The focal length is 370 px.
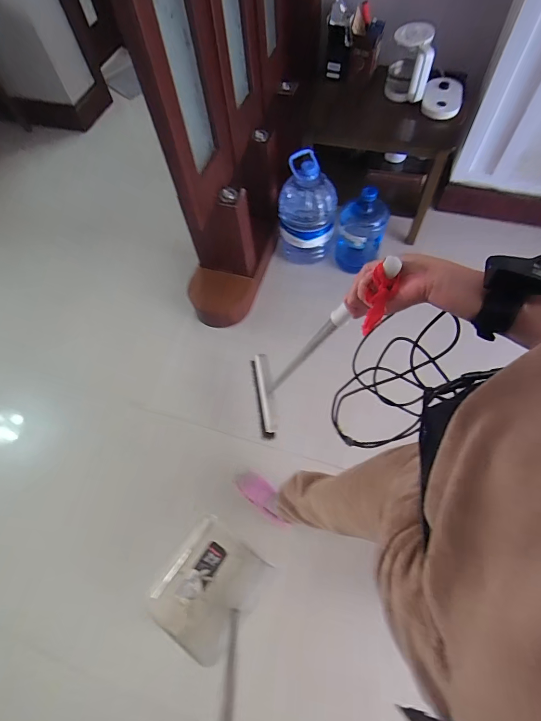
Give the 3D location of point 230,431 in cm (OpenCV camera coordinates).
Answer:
(-15.0, 26.6, 138.3)

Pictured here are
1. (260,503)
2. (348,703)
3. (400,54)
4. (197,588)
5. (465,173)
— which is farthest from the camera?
(465,173)

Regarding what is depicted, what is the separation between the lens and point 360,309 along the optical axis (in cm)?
49.7

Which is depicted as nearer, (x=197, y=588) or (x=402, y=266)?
(x=402, y=266)

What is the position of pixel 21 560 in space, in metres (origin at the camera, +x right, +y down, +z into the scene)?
(-1.065, 0.857, 1.587)

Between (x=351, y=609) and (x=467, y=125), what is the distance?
1.793 metres

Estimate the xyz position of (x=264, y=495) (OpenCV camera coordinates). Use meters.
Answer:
(-0.019, 0.437, 1.200)

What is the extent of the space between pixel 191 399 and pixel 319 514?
812mm

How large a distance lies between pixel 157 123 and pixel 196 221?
1.109ft

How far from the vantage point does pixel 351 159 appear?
162.3cm

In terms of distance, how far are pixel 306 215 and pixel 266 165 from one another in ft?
0.818

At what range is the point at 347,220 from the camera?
59.62 inches

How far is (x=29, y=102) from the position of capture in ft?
6.902

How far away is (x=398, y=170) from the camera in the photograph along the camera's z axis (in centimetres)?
168.1

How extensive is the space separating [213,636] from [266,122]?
1578mm

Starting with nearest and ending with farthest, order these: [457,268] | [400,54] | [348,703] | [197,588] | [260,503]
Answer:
1. [457,268]
2. [348,703]
3. [197,588]
4. [260,503]
5. [400,54]

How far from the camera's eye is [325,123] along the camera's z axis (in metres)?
1.368

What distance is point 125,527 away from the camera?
5.247ft

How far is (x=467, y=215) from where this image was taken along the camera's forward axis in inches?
68.49

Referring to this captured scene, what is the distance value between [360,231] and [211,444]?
1028 millimetres

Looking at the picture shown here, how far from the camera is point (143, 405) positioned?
4.717ft

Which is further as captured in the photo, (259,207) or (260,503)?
(259,207)

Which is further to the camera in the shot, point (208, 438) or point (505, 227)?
point (505, 227)
